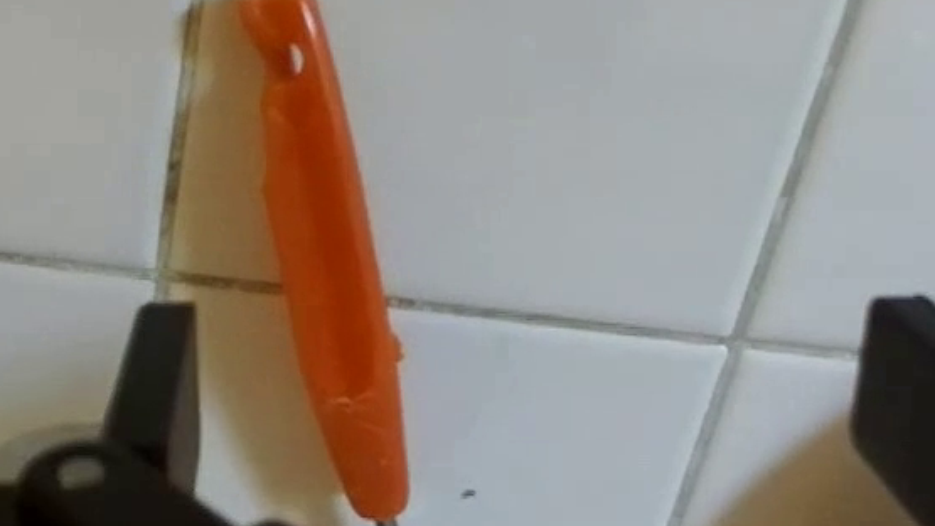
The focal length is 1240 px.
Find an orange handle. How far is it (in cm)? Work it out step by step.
Position in the image: (312, 172)
Endpoints: (279, 264), (373, 243)
Apparent span = √((373 − 279)² + (264 − 243)²) = 96 px
Real span ≈ 1.7 cm
Distance = focal length × real span / apparent span = 1240 × 1.7 / 96 = 22.0 cm
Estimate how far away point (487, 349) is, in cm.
24.1
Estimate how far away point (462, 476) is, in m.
0.253
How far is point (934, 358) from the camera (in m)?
0.141
